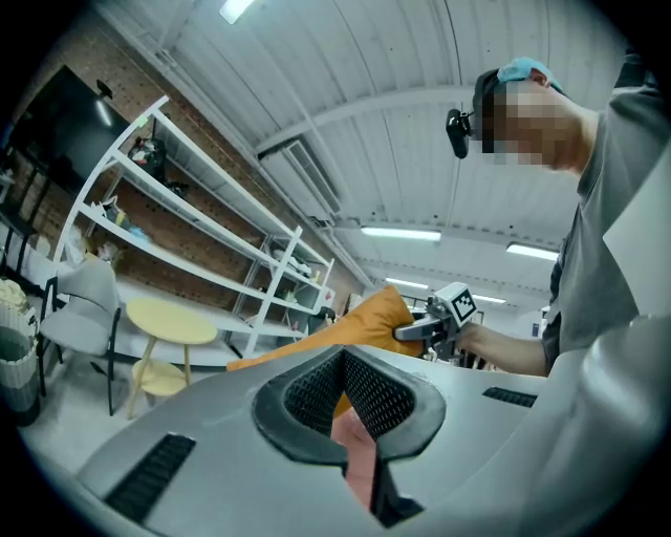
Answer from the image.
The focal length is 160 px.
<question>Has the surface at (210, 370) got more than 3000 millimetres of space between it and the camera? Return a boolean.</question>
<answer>False</answer>
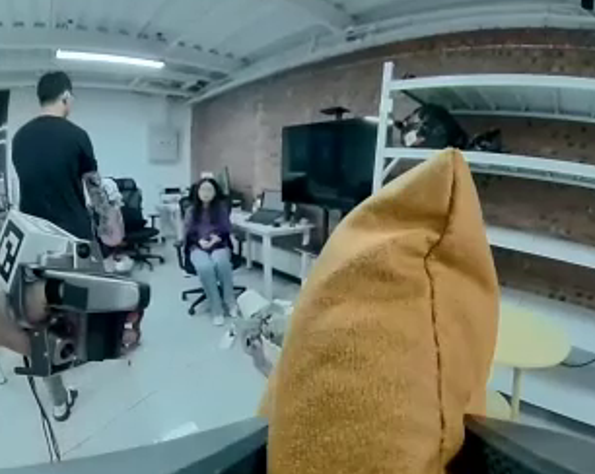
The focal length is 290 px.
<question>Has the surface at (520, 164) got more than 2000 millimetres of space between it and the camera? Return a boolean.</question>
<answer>False</answer>
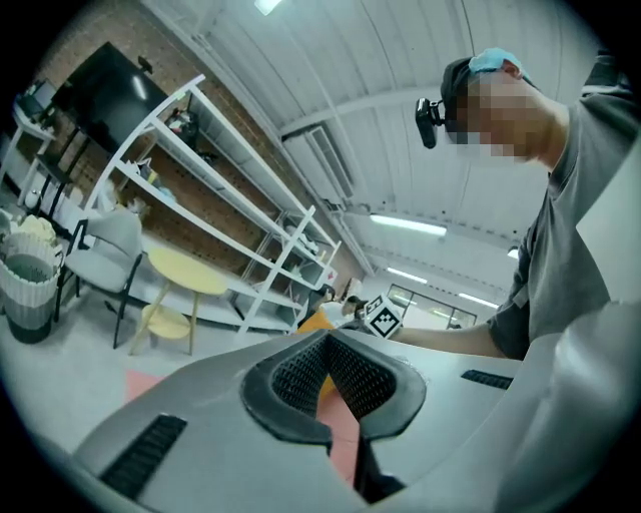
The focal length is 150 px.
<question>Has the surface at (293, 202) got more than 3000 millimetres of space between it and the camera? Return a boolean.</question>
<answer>False</answer>
